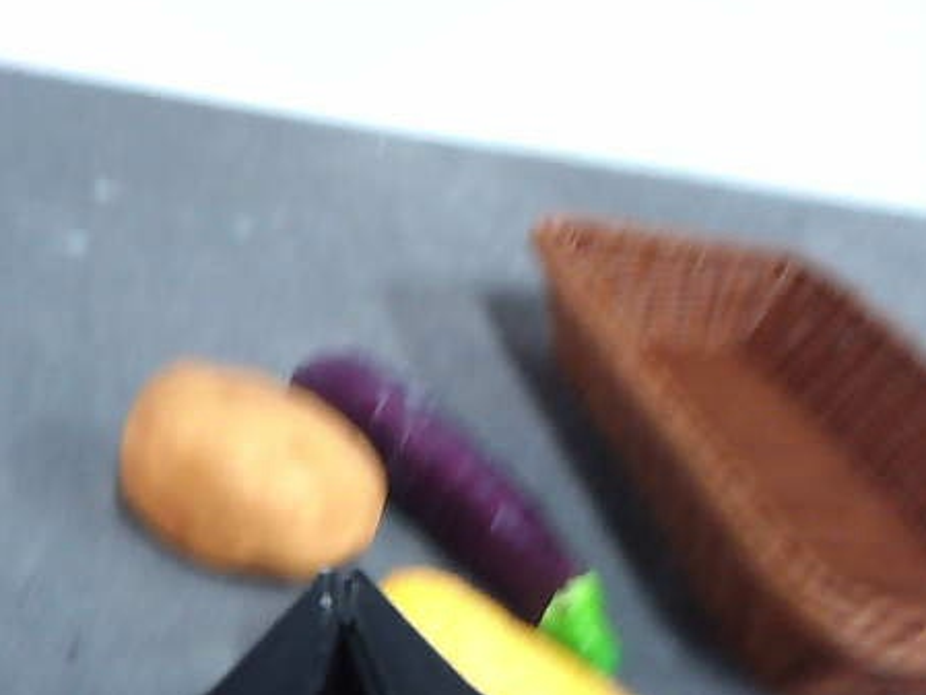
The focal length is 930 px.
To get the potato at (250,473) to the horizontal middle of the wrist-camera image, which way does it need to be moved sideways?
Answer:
right
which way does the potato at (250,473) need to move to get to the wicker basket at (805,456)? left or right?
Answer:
right
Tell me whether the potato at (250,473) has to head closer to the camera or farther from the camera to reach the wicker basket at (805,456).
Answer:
farther
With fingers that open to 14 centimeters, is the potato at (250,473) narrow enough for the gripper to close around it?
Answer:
yes
